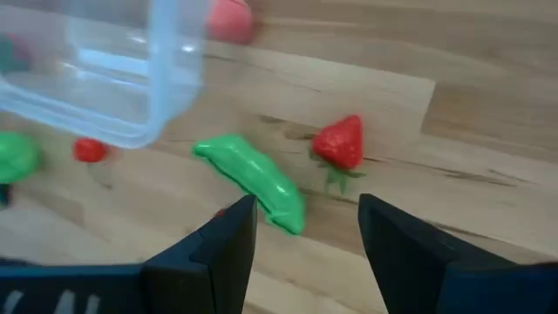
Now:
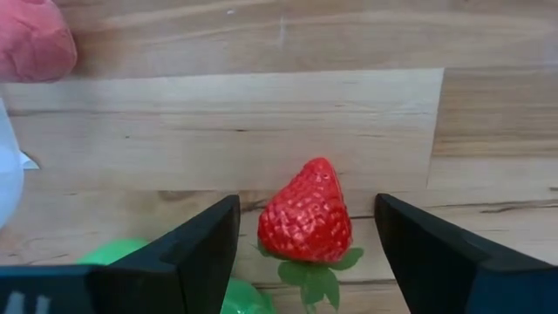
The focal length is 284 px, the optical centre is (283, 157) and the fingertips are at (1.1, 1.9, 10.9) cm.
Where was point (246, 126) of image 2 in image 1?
[321, 89]
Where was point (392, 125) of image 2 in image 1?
[401, 106]
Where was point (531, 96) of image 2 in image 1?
[486, 108]
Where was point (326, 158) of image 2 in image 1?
[358, 116]
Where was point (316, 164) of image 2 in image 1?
[351, 118]
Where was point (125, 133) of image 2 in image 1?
[257, 79]
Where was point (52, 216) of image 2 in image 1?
[202, 116]
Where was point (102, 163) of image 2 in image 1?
[239, 92]
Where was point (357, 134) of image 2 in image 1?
[380, 107]
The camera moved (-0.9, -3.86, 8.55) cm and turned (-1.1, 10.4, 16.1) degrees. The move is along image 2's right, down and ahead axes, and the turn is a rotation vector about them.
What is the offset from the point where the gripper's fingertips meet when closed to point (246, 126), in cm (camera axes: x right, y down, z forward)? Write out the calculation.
Same point in image 1: (321, 89)
Lens distortion: small
With the camera's turn undone = (321, 89) rotated by (1.1, -10.4, -16.1) degrees = (249, 83)
Disparity in y = 83 - 126 = -43 px
Pixels from centre = 83 - 157 = -74 px
Depth = (focal length · move down - pixels from centre · move ahead) / disparity = (284 · (-3.86) - (-74) · 8.55) / (-43) = (-1096.24 - (-632.7)) / (-43) = -463.54 / (-43) = 10.8 cm
Right of the camera = (x - centre x) · depth / focal length = (246 - 283) · 10.8 / 284 = -1.4 cm
Down from the camera = (y - centre y) · depth / focal length = (126 - 157) · 10.8 / 284 = -1.2 cm
Offset = (right, down, depth) - fingertips = (-1.4, -1.2, 10.8) - (1.1, 1.9, 10.9) = (-2.5, -3.1, -0.1) cm
Is that point where the fingertips would close? no
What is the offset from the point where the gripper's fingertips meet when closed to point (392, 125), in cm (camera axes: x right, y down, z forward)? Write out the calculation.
Same point in image 1: (401, 106)
Lens distortion: small
With the camera's turn undone = (401, 106) rotated by (1.1, -10.4, -16.1) degrees = (327, 81)
Disparity in x = 327 - 392 = -65 px
Pixels from centre = 327 - 283 = 44 px
Depth = (focal length · move right - pixels from centre · move ahead) / disparity = (284 · (-0.9) - 44 · 8.55) / (-65) = (-255.6 - 376.2) / (-65) = -631.8 / (-65) = 9.7 cm
Right of the camera = (x - centre x) · depth / focal length = (392 - 283) · 9.7 / 284 = 3.7 cm
Down from the camera = (y - centre y) · depth / focal length = (125 - 157) · 9.7 / 284 = -1.1 cm
Offset = (right, down, depth) - fingertips = (3.7, -1.1, 9.7) - (1.1, 1.9, 10.9) = (2.6, -3.0, -1.2) cm
Is that point where the fingertips would close? no
